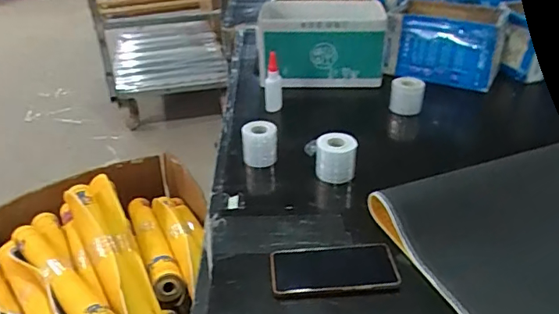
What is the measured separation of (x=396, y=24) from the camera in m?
1.127

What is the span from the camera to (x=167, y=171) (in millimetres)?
1349

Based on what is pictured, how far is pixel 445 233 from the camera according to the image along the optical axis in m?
0.663

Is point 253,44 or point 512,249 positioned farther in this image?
point 253,44

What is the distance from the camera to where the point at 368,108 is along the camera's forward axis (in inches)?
47.37

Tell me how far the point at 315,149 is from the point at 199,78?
220.3 cm

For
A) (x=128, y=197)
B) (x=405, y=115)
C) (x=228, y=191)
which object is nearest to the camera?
(x=228, y=191)

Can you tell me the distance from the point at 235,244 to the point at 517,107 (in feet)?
2.988

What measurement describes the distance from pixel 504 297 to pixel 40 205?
1.055 metres

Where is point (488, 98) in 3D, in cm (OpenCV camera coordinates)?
(52.5, -14.6, 120.9)

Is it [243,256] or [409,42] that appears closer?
[243,256]

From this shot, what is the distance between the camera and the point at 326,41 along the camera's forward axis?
3.512ft

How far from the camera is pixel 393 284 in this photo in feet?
2.047

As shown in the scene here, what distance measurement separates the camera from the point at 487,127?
1259mm

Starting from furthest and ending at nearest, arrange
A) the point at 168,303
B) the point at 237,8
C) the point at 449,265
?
1. the point at 237,8
2. the point at 168,303
3. the point at 449,265

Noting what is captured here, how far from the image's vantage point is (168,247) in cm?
111.3

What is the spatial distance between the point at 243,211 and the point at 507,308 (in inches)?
15.68

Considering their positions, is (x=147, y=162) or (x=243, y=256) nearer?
(x=243, y=256)

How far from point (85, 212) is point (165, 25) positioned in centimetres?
192.1

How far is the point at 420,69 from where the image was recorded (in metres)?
1.174

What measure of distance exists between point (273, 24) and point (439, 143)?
19.37 inches

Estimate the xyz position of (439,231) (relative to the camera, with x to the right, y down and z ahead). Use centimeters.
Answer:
(22.1, 10.3, 66.6)

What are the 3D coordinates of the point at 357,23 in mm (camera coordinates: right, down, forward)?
(177, -303, 1095)
